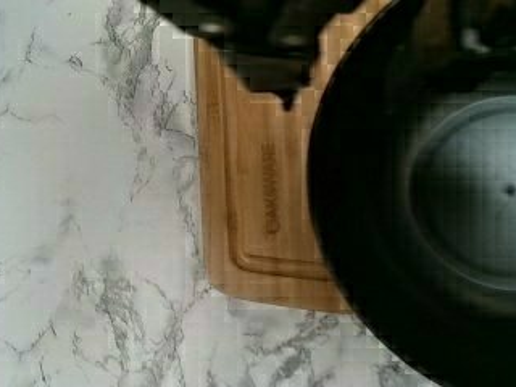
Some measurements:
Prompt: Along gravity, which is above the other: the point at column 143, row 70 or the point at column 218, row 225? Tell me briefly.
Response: The one that's higher is the point at column 218, row 225.

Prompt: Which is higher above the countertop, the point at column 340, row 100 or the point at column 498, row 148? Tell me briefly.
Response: The one that's higher is the point at column 340, row 100.

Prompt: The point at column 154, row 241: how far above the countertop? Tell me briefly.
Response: The point at column 154, row 241 is 0.0 cm above the countertop.

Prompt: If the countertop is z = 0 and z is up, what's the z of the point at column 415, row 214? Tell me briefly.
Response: Measured up from the countertop, the point at column 415, row 214 is at 1.9 cm.

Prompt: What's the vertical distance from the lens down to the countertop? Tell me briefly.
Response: The camera is 27.4 cm above the countertop.

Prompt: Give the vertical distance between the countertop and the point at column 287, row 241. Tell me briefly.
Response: Measured up from the countertop, the point at column 287, row 241 is at 2.0 cm.

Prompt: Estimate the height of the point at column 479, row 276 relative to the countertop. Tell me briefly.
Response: Measured up from the countertop, the point at column 479, row 276 is at 1.8 cm.

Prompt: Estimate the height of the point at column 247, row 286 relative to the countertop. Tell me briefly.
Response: Relative to the countertop, the height of the point at column 247, row 286 is 2.0 cm.

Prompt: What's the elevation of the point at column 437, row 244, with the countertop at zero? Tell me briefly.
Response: The point at column 437, row 244 is 1.8 cm above the countertop.

